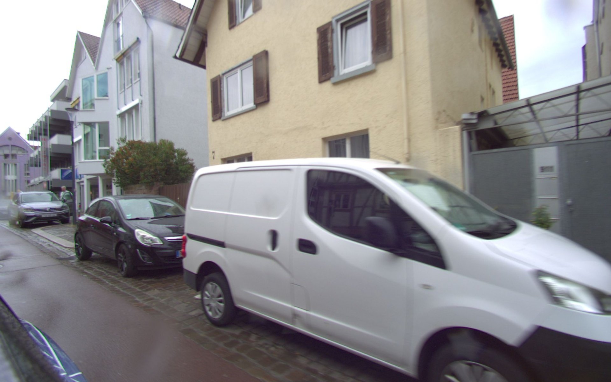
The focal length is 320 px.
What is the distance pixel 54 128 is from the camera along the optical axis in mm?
38009

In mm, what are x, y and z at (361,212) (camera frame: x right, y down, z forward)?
(559, 204, 2896)

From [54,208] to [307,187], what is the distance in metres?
16.7

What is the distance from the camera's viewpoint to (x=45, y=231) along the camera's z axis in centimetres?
1203

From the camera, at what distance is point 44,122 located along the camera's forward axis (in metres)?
34.9

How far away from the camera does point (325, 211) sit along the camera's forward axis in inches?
115

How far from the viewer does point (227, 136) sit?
10776 millimetres

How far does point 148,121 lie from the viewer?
60.6 ft

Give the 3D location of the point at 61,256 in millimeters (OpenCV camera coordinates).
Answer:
(-5752, 1555, 7631)

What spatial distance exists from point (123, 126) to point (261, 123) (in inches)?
642

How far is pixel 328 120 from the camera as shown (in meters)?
7.90

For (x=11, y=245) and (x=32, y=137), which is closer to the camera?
(x=11, y=245)

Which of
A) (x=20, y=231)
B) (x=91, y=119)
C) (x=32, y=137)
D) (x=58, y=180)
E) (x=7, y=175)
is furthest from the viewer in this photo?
(x=7, y=175)

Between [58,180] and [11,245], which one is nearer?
[11,245]

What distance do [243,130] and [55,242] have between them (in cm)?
653

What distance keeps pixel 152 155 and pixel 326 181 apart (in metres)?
14.7

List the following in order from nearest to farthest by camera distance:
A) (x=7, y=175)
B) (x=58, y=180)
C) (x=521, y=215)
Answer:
(x=521, y=215) < (x=58, y=180) < (x=7, y=175)

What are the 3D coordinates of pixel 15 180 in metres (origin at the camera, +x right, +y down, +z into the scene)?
(-50.49, -1.70, 56.13)

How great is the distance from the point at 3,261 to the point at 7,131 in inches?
2644

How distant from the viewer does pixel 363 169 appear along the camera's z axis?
246 cm

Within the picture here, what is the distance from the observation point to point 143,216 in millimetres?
7413

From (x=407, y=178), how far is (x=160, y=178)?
14.9m

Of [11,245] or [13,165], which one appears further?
[13,165]
